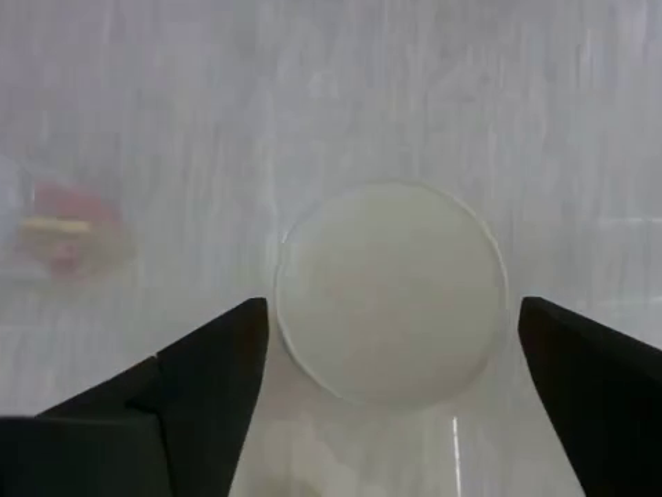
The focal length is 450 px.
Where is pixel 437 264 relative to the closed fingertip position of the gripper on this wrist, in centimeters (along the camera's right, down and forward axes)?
(0.4, -1.5, -1.5)

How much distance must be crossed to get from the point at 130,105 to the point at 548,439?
0.626ft

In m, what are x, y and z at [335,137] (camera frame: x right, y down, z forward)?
(0.002, -0.041, 0.165)

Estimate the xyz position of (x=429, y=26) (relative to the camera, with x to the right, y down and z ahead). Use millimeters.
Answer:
(38, -85, 169)

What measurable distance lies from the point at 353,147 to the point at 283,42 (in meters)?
0.049

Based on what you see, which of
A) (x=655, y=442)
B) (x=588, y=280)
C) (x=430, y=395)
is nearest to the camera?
(x=655, y=442)

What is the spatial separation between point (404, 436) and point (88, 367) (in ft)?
0.362

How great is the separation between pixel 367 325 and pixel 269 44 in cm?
12.6

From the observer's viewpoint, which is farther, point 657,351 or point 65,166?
point 65,166

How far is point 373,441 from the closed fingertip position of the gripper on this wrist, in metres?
0.064

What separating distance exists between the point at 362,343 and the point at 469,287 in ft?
0.082

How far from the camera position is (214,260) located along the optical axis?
0.162m

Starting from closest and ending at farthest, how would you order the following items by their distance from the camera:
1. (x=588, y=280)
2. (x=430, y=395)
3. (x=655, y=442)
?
(x=655, y=442) < (x=430, y=395) < (x=588, y=280)

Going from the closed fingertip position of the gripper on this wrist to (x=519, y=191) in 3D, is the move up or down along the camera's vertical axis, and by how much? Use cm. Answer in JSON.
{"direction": "up", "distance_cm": 3.9}

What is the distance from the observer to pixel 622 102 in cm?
16.1

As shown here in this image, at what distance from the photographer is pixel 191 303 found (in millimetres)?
160

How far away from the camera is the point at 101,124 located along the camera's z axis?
0.559ft

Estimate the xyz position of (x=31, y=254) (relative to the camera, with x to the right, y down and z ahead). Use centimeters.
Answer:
(-10.6, 0.2, 16.5)

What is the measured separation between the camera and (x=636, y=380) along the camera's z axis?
0.065m

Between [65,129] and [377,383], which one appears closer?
[377,383]

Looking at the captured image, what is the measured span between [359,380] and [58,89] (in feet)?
0.526

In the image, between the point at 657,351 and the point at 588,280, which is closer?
the point at 657,351

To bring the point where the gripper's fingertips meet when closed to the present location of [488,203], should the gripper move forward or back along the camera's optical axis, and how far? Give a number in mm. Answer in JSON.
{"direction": "forward", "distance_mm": 51}

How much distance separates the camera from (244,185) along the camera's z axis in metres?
0.165

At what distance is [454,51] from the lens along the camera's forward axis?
16.7 centimetres

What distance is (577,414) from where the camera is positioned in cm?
8.1

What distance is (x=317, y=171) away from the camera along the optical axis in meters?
0.164
